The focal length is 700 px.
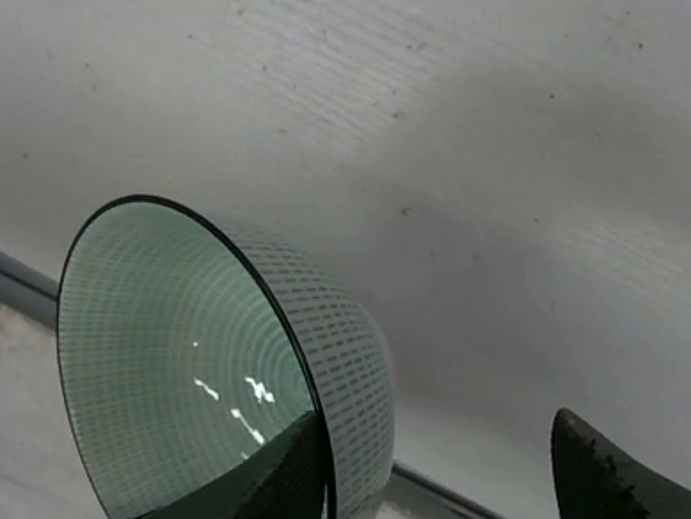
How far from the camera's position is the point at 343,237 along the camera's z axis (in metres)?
0.28

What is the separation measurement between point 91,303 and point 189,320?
0.03 meters

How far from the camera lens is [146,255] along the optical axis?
0.20 metres

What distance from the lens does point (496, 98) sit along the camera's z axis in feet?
0.78

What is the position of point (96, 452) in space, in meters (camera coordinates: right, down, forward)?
(-0.069, 0.054, 0.203)

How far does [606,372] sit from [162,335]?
0.16 metres

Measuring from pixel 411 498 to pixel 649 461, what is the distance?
11.1cm

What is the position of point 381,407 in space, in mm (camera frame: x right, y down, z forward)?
(8, 33, 156)

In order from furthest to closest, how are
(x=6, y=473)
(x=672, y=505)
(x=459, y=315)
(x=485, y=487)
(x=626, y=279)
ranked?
(x=6, y=473) > (x=485, y=487) > (x=459, y=315) > (x=626, y=279) > (x=672, y=505)

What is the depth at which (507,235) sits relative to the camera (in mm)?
250

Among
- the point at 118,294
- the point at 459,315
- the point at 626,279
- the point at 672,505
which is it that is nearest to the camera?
the point at 672,505

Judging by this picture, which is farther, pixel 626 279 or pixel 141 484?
pixel 626 279

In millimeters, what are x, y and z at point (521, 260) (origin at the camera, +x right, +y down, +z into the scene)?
(64, 0, 251)

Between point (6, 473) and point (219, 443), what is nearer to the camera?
point (219, 443)

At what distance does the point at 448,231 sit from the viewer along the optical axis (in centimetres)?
26.1

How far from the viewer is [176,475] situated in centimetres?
21.1

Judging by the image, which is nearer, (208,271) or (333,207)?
(208,271)

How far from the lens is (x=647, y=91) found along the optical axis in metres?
0.21

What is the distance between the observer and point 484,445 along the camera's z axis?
0.29 m

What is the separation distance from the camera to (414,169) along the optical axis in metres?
0.26

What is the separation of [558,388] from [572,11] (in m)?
0.14

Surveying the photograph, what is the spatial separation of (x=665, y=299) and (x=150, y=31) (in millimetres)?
220

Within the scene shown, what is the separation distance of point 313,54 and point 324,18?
0.01 m
